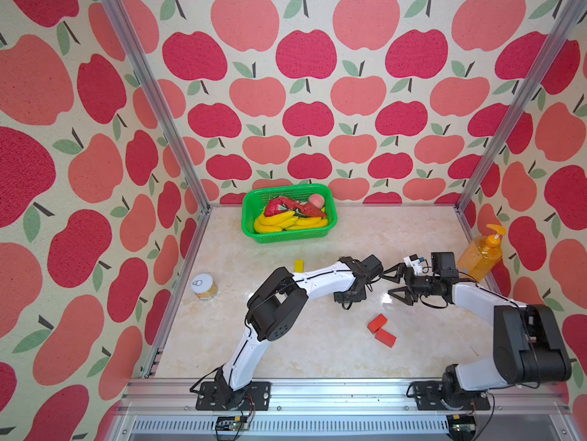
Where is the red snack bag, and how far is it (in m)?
(282, 205), 1.099 m
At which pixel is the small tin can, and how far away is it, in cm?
(203, 285), 91.8 cm
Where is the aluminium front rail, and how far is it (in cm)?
(527, 415), 77.7 cm
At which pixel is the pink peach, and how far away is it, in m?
(318, 199), 1.156 m
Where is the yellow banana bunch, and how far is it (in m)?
(281, 222), 1.064 m
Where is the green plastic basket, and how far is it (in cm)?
(255, 199), 115.3 cm
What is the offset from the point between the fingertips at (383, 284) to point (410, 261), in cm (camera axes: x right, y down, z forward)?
8.8, -7.6, -0.1
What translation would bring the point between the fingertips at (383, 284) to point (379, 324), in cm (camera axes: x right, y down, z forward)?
-1.8, 12.9, -1.1
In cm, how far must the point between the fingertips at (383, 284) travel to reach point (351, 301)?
14.1
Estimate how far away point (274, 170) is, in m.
1.137
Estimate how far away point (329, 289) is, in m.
0.631
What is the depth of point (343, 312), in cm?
91.2
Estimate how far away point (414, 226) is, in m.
1.158
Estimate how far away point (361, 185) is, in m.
1.200
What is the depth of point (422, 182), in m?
1.183
